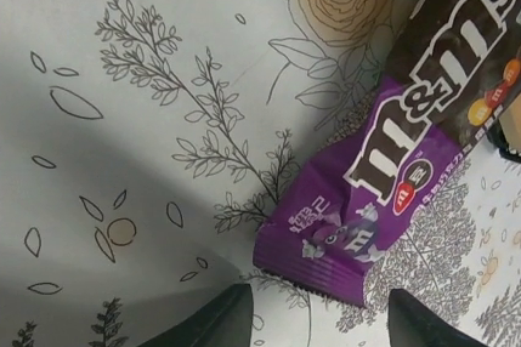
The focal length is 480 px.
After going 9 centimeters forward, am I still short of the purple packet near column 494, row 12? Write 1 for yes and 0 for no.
0
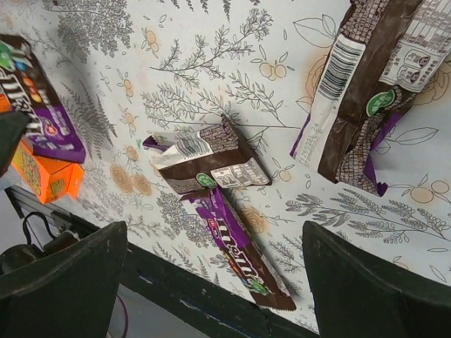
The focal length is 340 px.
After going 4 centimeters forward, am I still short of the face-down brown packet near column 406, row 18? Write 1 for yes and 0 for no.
1
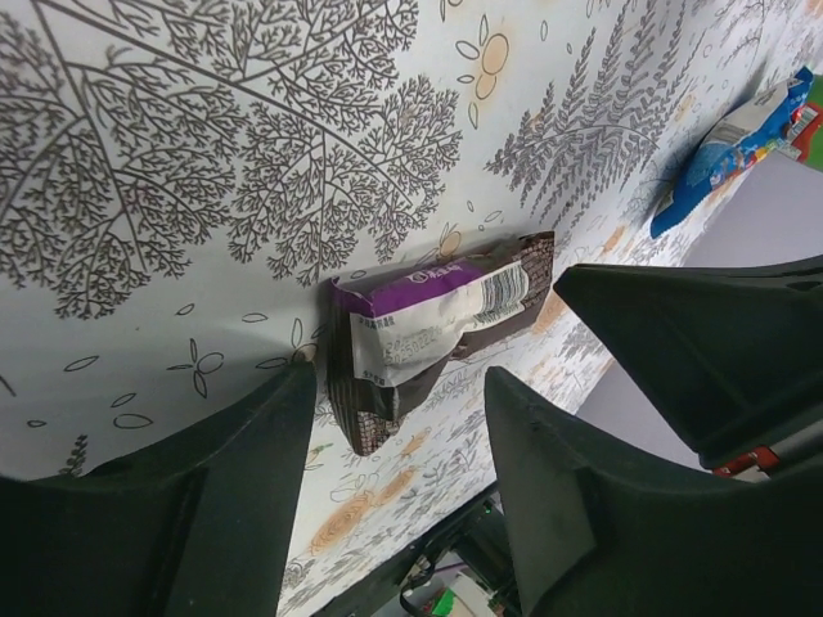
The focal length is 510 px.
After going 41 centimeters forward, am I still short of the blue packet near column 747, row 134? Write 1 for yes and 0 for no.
0
